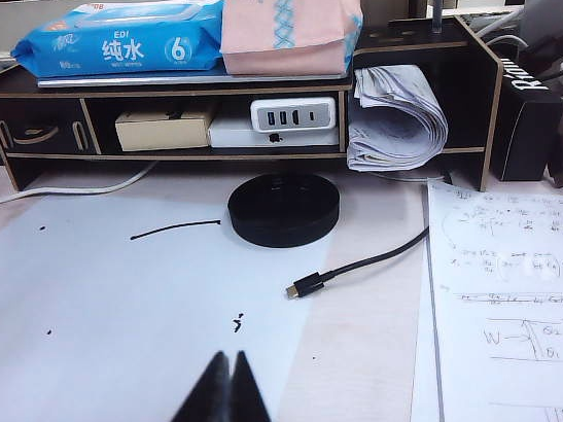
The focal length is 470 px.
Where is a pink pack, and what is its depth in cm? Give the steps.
Pixel: (293, 20)
Edge pixels: (222, 17), (361, 17)
Span in pixels = 361 - 222 = 139 px
Actual span ≈ 12.8 cm
Distance from the camera = focal length · actual span / span in pixels = 470 · 12.8 / 139 = 43.3 cm
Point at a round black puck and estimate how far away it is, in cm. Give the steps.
Pixel: (279, 210)
Edge pixels: (229, 211), (338, 211)
Span in pixels = 338 - 229 = 109 px
Actual span ≈ 9.6 cm
Distance from the camera = focal length · actual span / span in pixels = 470 · 9.6 / 109 = 41.4 cm
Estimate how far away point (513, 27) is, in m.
0.652
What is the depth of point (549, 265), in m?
0.341
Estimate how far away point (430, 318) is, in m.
0.307
